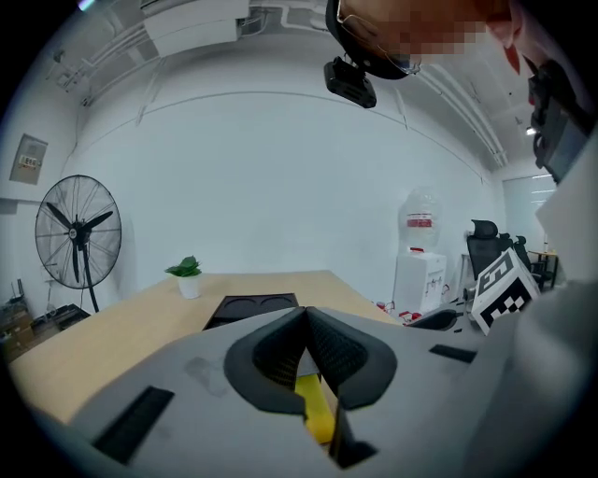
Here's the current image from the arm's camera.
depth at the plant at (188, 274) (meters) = 0.415
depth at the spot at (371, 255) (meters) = 0.950
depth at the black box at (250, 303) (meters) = 0.316
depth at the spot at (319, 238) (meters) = 0.874
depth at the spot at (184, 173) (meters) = 0.696
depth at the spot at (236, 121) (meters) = 0.737
